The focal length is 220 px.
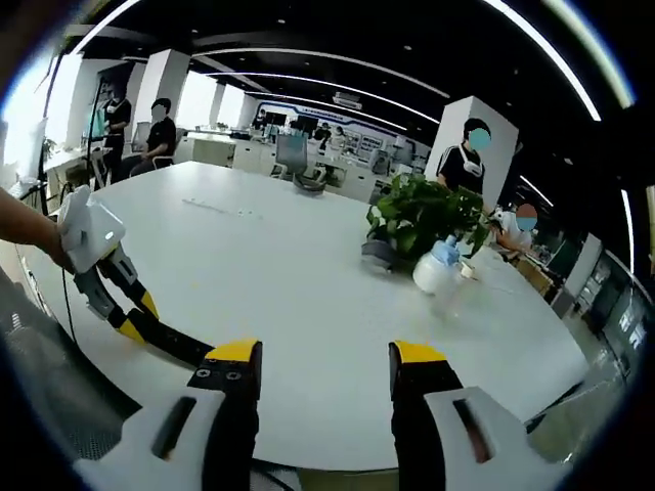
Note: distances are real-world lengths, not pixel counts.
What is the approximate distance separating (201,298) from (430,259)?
0.53 meters

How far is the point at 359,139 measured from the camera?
4.90 meters

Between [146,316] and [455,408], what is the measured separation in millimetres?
350

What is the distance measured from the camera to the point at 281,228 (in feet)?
2.13

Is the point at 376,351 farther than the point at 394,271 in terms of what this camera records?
No

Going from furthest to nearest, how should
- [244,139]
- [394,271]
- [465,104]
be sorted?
[244,139] → [465,104] → [394,271]

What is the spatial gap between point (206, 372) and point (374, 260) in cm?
52.6

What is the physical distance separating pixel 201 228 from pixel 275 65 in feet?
17.63

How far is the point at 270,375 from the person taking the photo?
245 mm

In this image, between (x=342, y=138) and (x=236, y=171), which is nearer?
(x=236, y=171)

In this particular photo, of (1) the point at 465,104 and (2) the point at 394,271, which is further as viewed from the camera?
(1) the point at 465,104

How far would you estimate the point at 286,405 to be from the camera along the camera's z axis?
8.38 inches

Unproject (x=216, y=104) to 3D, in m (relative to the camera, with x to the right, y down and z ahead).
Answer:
(-2.851, -3.671, 4.195)

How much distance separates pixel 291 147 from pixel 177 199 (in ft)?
7.15

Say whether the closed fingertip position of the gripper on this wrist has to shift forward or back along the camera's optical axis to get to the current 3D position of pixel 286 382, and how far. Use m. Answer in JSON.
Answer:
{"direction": "forward", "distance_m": 0.116}

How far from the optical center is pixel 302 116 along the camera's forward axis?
5002 millimetres

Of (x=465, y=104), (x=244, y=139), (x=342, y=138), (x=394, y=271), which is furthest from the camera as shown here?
(x=342, y=138)

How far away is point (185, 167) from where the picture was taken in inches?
41.03

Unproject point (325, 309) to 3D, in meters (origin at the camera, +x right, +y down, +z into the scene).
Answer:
(0.000, 0.121, 0.396)

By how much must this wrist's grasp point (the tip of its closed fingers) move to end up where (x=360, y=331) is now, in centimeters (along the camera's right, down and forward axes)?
(5.1, 10.1, 23.7)

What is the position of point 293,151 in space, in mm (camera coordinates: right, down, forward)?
(-413, -1182, 2518)

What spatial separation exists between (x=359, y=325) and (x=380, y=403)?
0.16m

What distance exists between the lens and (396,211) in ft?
1.93

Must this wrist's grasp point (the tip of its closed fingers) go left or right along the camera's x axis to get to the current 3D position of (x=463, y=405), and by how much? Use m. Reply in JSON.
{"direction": "right", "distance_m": 0.038}

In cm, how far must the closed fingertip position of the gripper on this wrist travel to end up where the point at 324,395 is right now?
18.5

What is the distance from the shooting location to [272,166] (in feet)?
9.12

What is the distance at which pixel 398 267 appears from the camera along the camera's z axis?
598mm
